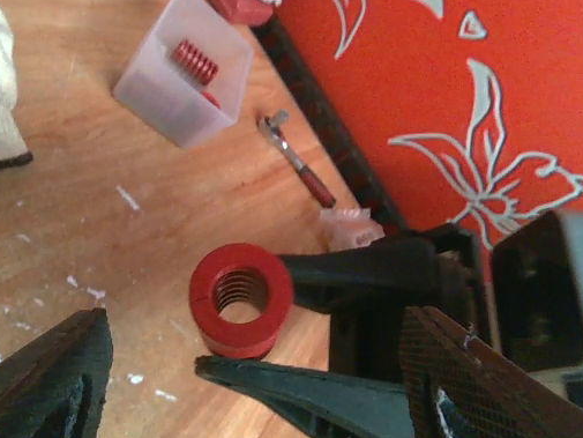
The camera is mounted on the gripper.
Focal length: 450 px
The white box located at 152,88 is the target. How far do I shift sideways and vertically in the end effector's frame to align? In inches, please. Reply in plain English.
To line the gripper up with the white box located at 152,88 in its own frame, it should move 3.7 in left and 1.6 in down.
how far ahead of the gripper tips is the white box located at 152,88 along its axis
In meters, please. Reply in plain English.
Along the gripper's pointing direction, the white box located at 152,88 lies ahead of the fingertips by 0.331 m.
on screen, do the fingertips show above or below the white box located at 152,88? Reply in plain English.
In the camera image, the fingertips are below the white box located at 152,88.
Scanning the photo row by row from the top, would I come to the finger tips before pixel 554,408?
Yes.
